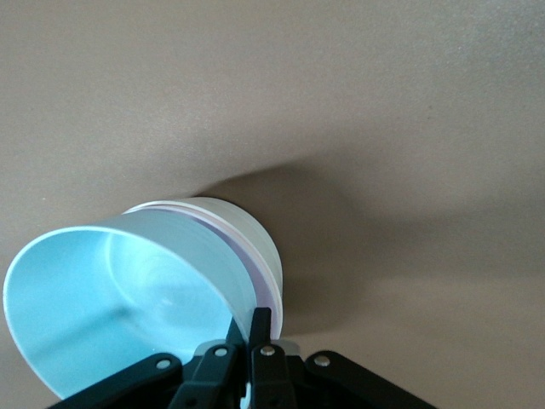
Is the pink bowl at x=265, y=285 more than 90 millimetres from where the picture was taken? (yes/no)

Yes

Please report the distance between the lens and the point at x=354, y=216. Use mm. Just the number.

204

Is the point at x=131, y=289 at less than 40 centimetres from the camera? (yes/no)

Yes

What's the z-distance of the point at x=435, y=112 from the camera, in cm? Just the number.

17.4

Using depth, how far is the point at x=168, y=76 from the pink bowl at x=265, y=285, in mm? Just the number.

144

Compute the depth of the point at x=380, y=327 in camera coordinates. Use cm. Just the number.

22.4

